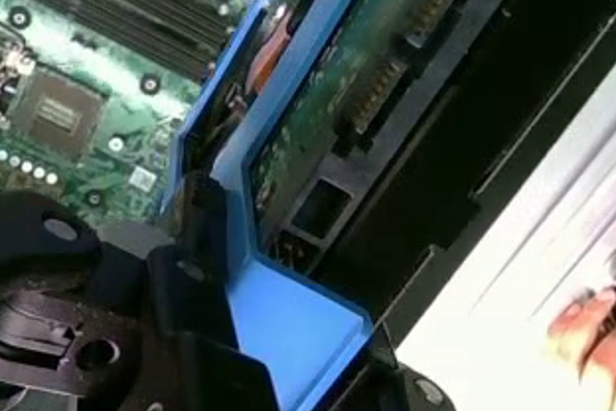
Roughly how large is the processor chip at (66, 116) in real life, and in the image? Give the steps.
Real size ≈ 4.2 cm
Edges: (23, 96), (94, 130)
Size in pixels = √((94 − 23)² + (130 − 96)²) = 79 px
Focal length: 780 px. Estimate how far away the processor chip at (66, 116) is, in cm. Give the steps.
Distance from the camera = focal length × real size ÷ size in pixels = 780 × 4.2 ÷ 79 = 41.5 cm
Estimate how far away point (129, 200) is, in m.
0.455
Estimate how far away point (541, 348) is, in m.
0.539
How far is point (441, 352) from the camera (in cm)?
54.1
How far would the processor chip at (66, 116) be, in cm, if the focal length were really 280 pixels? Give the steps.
Distance from the camera = focal length × real size ÷ size in pixels = 280 × 4.2 ÷ 79 = 14.9 cm
